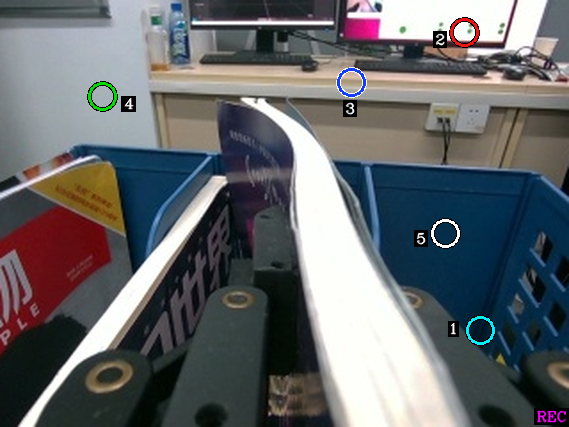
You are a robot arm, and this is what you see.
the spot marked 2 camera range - 1.43 m
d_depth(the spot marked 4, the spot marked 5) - 1.13 m
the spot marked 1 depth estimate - 0.24 m
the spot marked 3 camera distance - 1.23 m
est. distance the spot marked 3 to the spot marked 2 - 0.54 m
